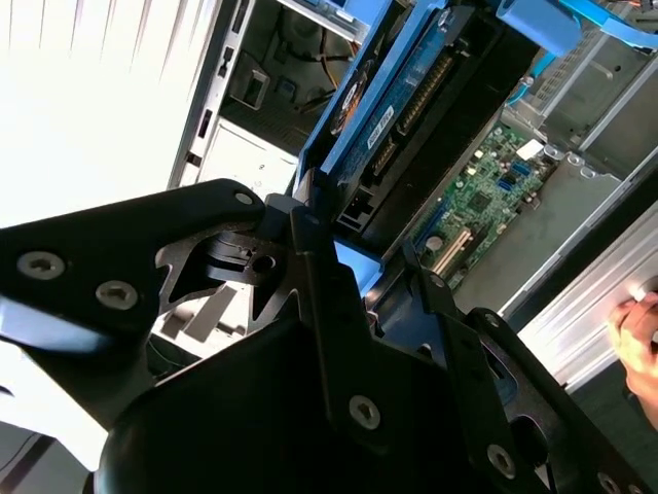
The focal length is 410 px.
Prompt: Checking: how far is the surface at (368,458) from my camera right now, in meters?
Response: ~0.062m

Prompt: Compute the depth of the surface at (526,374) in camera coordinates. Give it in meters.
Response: ~0.105m

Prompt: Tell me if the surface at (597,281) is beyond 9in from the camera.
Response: Yes

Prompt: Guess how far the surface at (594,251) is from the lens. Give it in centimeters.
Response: ~33.3cm

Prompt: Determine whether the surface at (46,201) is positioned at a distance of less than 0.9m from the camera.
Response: Yes

